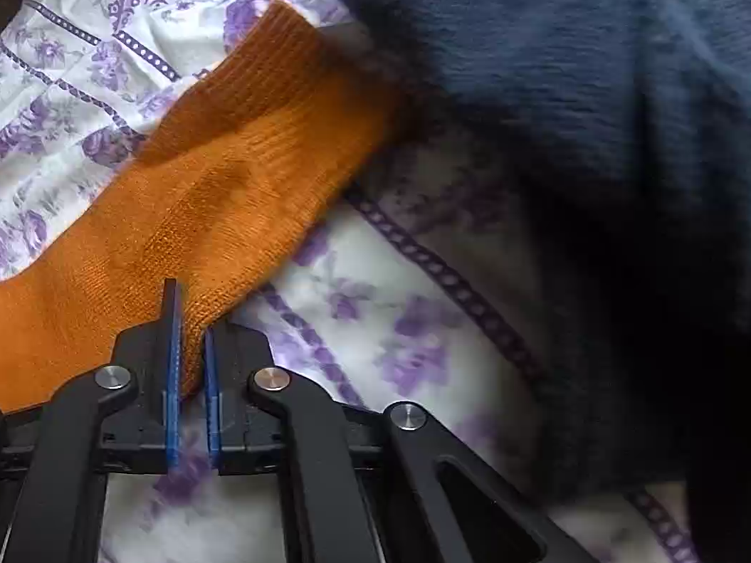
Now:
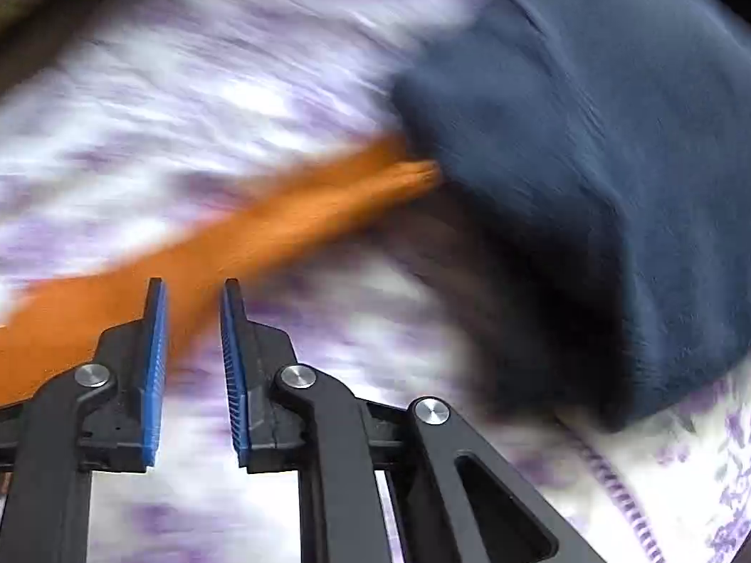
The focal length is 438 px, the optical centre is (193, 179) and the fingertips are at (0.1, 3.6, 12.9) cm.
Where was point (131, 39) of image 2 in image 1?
out of view
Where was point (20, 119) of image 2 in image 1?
out of view
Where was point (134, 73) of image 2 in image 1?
[67, 30]
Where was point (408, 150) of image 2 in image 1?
[371, 53]
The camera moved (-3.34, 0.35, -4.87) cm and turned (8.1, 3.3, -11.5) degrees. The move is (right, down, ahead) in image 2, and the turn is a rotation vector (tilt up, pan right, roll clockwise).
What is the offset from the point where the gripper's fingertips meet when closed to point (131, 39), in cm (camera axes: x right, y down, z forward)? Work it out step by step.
Match in image 1: out of view, so can't triangulate
Depth ~ 29.6 cm
Right of the camera ~ -4.4 cm
Down from the camera ~ -9.9 cm
Offset = (right, down, depth) - fingertips = (-4.4, -9.9, 29.6) - (0.1, 3.6, 12.9) = (-4.5, -13.5, 16.7) cm
Between the fingers? no
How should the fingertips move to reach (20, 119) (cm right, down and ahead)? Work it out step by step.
Match in image 1: out of view, so can't triangulate
Depth ~ 30.7 cm
Right of the camera ~ -12.9 cm
Down from the camera ~ -4.4 cm
Offset = (right, down, depth) - fingertips = (-12.9, -4.4, 30.7) - (0.1, 3.6, 12.9) = (-13.0, -8.0, 17.8) cm
Between the fingers? no
